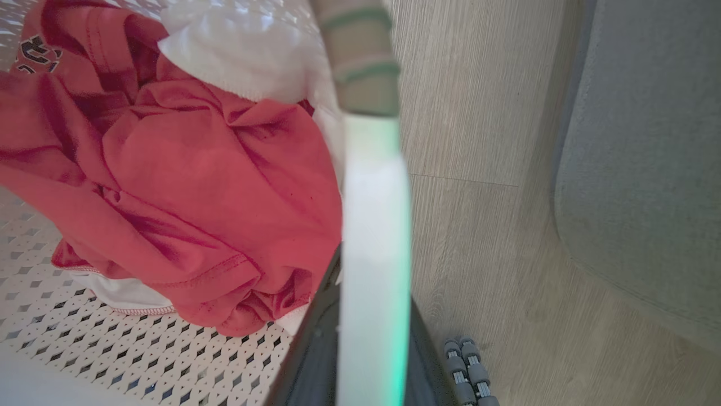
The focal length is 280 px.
### If I'm looking through this camera, how far away is point (630, 39)?
Options: 94 mm | 388 mm | 47 mm | 191 mm
191 mm

### Roughly how far is point (575, 17) from point (548, 215) in the actual scene?
Options: 389 mm | 265 mm
265 mm

### How far is point (630, 39) located from point (619, 48)?
10 mm

### What's the range from the camera to point (619, 48)?
Options: 202 mm | 321 mm
202 mm

### Depth-wise, which is further back, point (179, 251) or point (507, 166)?
Options: point (179, 251) | point (507, 166)
point (507, 166)

